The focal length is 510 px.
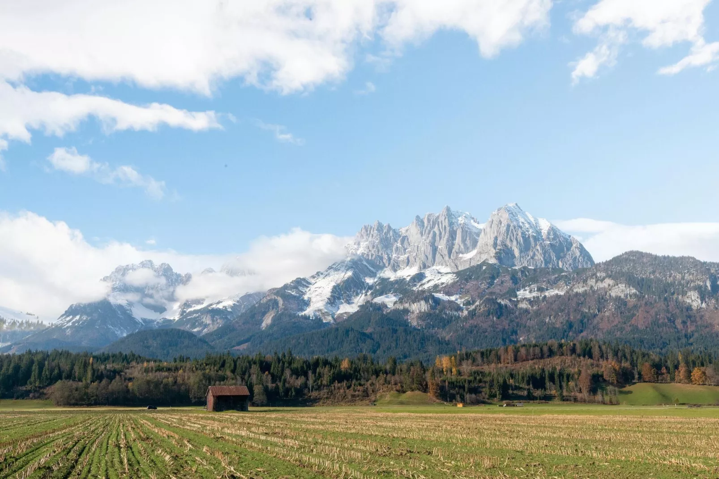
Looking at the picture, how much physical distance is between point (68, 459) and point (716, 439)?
52773 mm

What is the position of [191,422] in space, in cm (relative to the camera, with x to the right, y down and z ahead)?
(-2222, 2423, 6806)

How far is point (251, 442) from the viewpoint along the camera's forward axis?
42.3 metres

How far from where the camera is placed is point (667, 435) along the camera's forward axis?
49781 millimetres

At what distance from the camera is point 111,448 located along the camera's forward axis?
127 ft

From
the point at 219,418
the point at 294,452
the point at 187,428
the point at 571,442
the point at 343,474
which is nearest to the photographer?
the point at 343,474

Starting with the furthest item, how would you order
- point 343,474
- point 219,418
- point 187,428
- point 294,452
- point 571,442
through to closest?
point 219,418 → point 187,428 → point 571,442 → point 294,452 → point 343,474

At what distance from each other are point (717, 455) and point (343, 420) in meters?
47.3

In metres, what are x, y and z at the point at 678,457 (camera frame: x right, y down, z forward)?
(21.85, 14.92, 35.19)

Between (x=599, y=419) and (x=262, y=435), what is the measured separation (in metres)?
50.9

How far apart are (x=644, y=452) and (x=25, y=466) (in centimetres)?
4120

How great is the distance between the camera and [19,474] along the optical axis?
90.3ft

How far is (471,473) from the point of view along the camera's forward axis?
2847cm

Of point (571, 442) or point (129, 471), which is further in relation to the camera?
point (571, 442)

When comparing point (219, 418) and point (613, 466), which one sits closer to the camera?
point (613, 466)

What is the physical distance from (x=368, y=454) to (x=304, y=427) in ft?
82.6

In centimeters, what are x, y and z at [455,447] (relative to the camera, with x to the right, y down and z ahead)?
(744, 1603, 3959)

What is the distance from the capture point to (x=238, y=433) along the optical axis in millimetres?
50156

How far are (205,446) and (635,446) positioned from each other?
3368 centimetres

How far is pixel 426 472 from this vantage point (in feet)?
95.3

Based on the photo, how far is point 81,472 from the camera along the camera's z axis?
28875 millimetres

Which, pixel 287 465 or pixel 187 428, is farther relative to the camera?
pixel 187 428

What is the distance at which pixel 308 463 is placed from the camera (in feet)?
104
